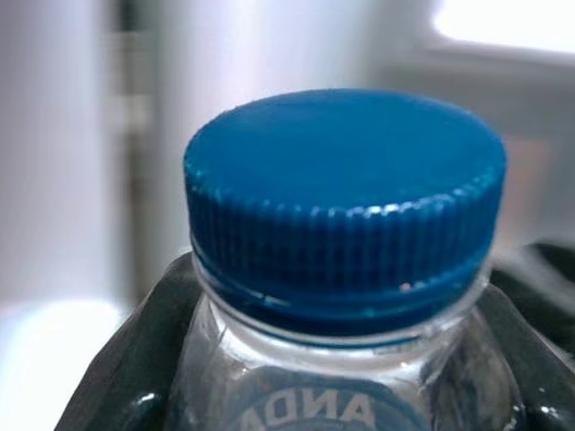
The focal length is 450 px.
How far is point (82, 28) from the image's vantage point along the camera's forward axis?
0.970 ft

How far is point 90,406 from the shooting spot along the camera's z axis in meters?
0.058

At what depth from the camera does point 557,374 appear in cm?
6.3

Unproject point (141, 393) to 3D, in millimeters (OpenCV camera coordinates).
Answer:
(-20, 24, 59)

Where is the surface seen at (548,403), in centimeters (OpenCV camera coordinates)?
(3.5, 2.6, 6.0)

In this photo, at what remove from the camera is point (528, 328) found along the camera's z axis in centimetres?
7.0

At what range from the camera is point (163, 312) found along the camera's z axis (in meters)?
0.067

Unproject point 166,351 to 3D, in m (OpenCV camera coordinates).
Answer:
(-0.017, 0.019, 0.063)

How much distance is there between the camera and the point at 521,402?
6.1 cm

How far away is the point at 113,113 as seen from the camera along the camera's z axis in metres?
0.320

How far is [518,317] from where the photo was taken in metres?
0.070

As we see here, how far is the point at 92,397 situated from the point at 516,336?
0.062 metres

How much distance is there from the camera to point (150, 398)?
5.9 cm
